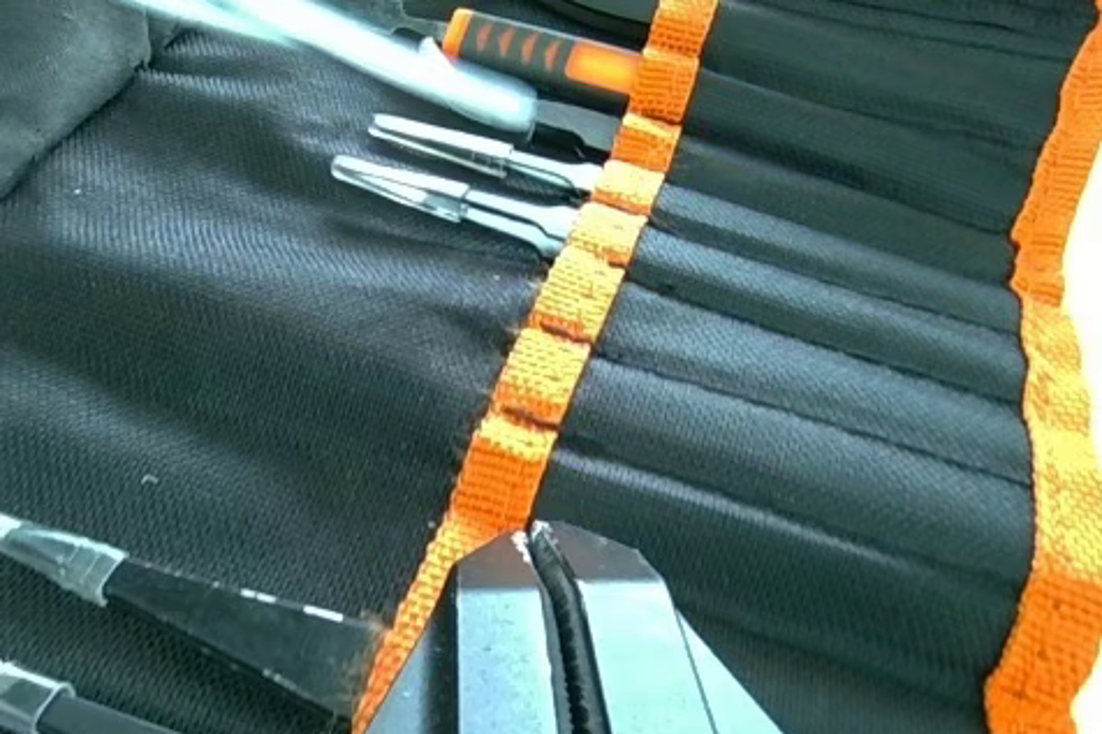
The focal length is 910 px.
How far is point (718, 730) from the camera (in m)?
0.065
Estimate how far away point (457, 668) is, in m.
0.068
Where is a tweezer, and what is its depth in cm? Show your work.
Pixel: (452, 200)
Endpoints: (350, 185), (565, 234)
Size in the image = sqrt((565 - 350)^2 + (234 - 185)^2) = 221 px
Actual size: about 3.4 cm
Depth = focal length * actual size / size in the image = 910 * 3.4 / 221 = 14.0 cm
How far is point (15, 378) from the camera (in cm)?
11.6
